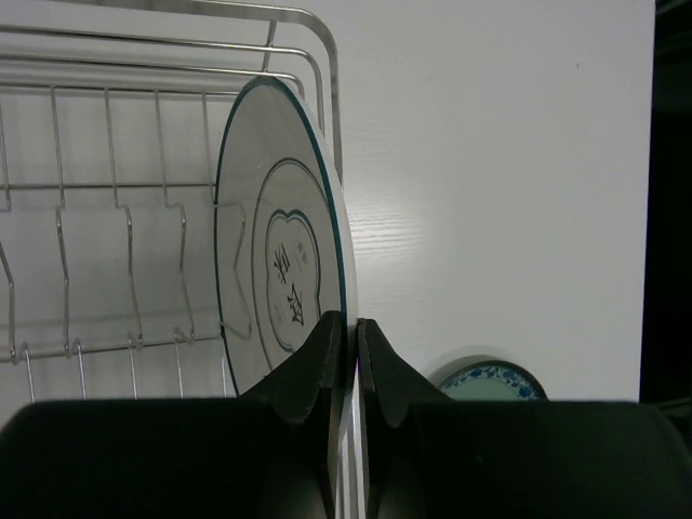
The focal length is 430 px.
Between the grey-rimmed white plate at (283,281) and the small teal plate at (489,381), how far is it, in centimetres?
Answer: 27.2 centimetres.
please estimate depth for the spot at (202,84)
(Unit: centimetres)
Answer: 30.5 centimetres.
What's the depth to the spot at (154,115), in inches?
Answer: 11.8 inches.
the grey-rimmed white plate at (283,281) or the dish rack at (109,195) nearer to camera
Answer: The grey-rimmed white plate.
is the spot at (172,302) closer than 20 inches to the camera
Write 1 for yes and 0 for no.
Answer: 1
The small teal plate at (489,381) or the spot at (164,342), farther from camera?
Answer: The small teal plate at (489,381).
